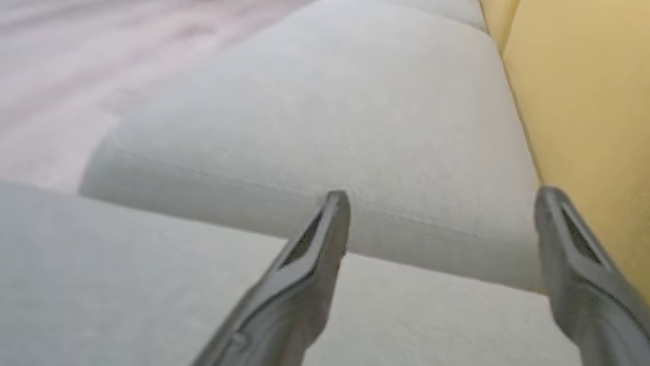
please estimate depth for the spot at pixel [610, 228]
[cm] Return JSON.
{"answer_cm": 46}
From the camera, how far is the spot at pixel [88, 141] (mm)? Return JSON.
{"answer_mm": 1187}
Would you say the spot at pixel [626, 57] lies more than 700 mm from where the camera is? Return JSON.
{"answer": false}
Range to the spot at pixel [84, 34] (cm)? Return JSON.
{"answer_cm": 175}
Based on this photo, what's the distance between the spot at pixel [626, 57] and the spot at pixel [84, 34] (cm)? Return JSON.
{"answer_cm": 174}
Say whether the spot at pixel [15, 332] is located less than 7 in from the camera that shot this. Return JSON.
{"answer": false}
